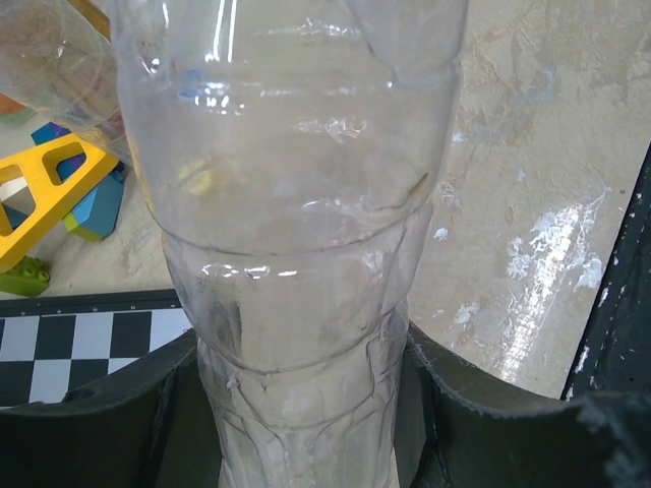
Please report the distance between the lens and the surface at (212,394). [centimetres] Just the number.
9.7
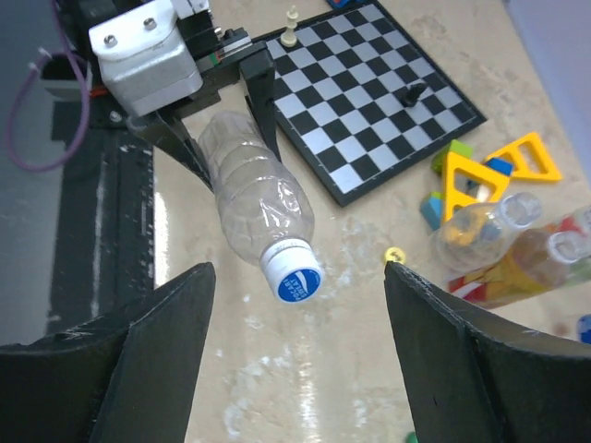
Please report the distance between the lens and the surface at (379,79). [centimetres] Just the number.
59.1
